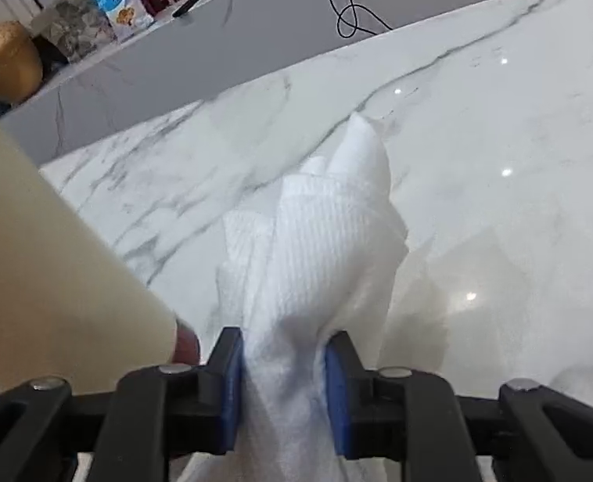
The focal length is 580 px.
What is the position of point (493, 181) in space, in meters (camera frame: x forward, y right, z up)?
(0.265, 0.093, 0.027)

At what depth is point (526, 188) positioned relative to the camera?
0.819 feet

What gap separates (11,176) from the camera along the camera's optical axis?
167 mm

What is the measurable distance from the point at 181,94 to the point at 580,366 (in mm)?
1885

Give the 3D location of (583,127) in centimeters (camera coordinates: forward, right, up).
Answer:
(25.5, 13.8, 5.3)

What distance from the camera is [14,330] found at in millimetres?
165

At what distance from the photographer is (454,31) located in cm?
39.8

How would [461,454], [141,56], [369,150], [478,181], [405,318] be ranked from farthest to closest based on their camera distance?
[141,56]
[478,181]
[405,318]
[369,150]
[461,454]

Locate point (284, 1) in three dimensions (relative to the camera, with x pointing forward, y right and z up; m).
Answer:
(1.545, -0.033, 0.667)

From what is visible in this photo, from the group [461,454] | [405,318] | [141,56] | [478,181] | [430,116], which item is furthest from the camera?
[141,56]

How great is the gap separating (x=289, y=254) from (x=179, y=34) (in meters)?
1.768

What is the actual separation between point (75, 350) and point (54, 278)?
25 mm

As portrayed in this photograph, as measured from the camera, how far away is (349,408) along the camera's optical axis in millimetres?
92

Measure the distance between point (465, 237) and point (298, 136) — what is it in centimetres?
18.5

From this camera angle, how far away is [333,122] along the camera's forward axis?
391mm

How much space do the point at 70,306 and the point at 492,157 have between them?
0.206 meters

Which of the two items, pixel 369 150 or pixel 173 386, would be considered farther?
pixel 369 150

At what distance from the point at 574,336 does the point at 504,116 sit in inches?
5.81

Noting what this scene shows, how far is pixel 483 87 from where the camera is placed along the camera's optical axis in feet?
1.073

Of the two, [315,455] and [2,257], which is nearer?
[315,455]

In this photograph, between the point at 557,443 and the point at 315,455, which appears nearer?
the point at 557,443

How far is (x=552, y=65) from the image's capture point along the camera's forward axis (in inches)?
11.99

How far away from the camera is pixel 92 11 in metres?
2.016
